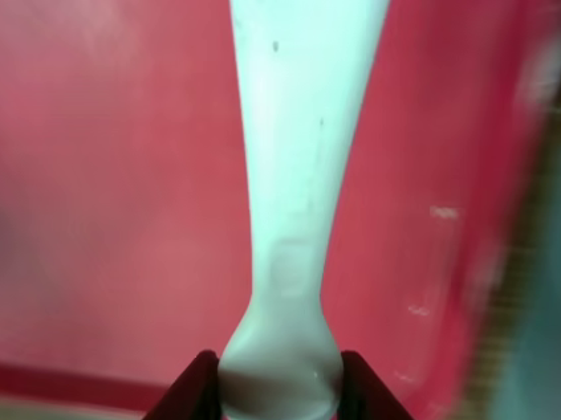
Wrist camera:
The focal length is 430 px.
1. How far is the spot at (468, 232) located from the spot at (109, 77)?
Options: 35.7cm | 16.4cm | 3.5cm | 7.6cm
16.4cm
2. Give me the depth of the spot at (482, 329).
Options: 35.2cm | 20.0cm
20.0cm
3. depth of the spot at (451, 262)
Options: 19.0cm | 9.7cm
19.0cm
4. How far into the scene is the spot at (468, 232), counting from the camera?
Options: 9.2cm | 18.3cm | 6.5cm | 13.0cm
18.3cm
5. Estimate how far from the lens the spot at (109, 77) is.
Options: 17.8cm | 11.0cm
17.8cm
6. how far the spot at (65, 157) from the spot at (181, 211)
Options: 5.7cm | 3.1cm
5.7cm
